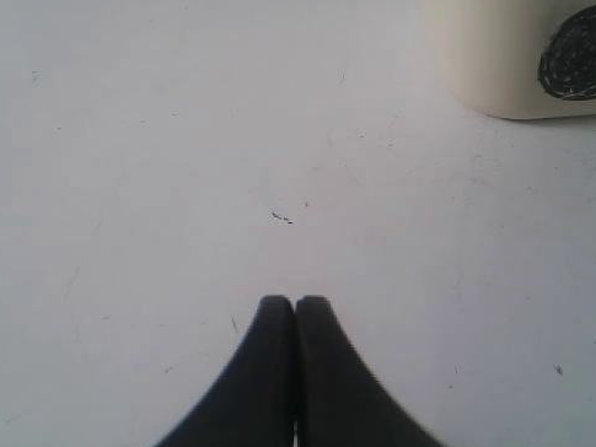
1. How far back from the lens is point (467,291)? A rough figure will do. Reply in plain English.
Roughly 294 millimeters from the viewpoint.
2. How far back from the lens is point (331,80)? A rough figure will do. Reply in plain English.
Roughly 425 millimeters from the viewpoint.
3. How far back from the lens is point (327,398)? A rough figure will do. Reply in plain English.
Roughly 82 millimeters from the viewpoint.
4. How far back from the lens is point (337,437)? A rough figure will do. Reply in plain English.
Roughly 73 millimeters from the viewpoint.
